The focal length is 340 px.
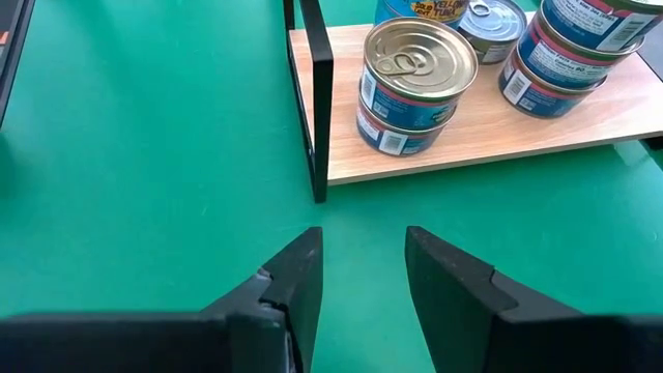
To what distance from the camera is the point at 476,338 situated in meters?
0.06

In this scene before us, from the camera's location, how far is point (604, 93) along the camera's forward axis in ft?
1.20

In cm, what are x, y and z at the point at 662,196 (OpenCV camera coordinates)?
(35.6, 1.1, 35.8)

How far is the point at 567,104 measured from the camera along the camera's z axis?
0.33m

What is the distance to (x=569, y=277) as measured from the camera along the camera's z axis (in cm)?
30.9

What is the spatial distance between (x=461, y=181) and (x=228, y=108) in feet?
0.89

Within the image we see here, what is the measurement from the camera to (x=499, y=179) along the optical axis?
1.174 feet

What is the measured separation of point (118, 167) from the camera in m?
0.34

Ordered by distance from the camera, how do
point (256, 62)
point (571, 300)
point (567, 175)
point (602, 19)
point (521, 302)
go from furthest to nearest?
point (256, 62), point (567, 175), point (571, 300), point (602, 19), point (521, 302)

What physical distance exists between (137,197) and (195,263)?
92 mm

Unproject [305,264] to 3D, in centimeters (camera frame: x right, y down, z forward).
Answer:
(-0.6, 1.8, 7.6)

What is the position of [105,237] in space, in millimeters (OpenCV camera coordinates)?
(-200, 46, 297)

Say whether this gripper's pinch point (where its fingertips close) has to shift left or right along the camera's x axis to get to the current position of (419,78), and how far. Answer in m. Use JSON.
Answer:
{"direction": "right", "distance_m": 0.055}

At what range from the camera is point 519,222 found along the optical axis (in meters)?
0.33

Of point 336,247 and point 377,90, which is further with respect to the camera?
point 336,247

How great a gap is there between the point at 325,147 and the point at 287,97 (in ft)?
0.55

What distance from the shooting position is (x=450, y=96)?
24.5cm

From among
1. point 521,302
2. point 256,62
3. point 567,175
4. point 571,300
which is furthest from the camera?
point 256,62

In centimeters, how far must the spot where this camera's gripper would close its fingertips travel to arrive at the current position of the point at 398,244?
21.4

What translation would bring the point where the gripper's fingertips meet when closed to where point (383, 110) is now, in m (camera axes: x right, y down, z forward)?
(0.032, -0.079, 0.159)

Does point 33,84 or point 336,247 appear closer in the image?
point 336,247

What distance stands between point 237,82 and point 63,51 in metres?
0.23

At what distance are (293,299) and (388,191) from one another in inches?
11.40

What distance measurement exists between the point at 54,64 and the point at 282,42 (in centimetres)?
28.2

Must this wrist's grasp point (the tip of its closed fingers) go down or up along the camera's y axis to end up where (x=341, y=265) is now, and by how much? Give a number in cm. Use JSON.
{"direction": "down", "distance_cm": 5.3}

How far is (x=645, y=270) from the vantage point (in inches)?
12.44

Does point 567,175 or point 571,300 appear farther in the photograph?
point 567,175
